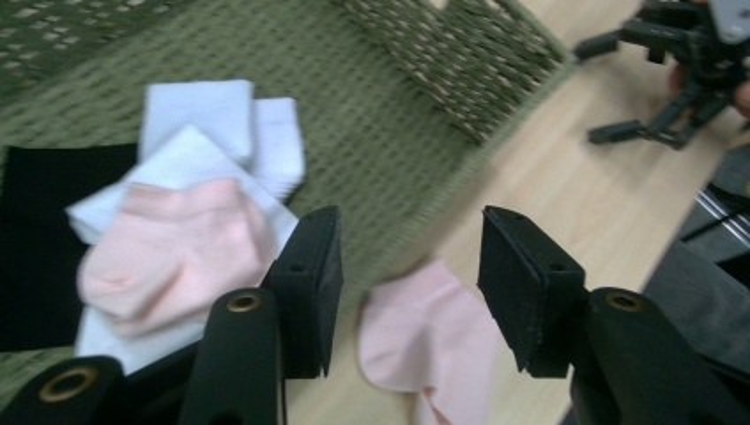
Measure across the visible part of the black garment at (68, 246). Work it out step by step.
Actual size ≈ 12.0 cm
Edge pixels: (68, 149), (68, 344)
Size in pixels = 344 - 149 = 195 px
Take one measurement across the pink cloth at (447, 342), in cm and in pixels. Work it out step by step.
Actual size ≈ 10.4 cm
Edge pixels: (359, 342), (497, 342)
Size in pixels = 497 - 359 = 138 px
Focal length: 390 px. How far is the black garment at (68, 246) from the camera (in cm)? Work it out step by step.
Distance = focal length * actual size / size in pixels = 390 * 12.0 / 195 = 24.0 cm
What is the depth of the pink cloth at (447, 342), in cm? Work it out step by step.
Distance = focal length * actual size / size in pixels = 390 * 10.4 / 138 = 29.4 cm
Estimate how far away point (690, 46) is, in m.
0.308
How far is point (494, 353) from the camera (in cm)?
28.3
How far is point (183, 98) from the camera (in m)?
0.260
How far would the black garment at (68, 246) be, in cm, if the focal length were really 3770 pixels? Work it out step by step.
Distance = focal length * actual size / size in pixels = 3770 * 12.0 / 195 = 232.0 cm
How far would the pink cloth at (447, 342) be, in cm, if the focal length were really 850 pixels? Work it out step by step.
Distance = focal length * actual size / size in pixels = 850 * 10.4 / 138 = 64.1 cm
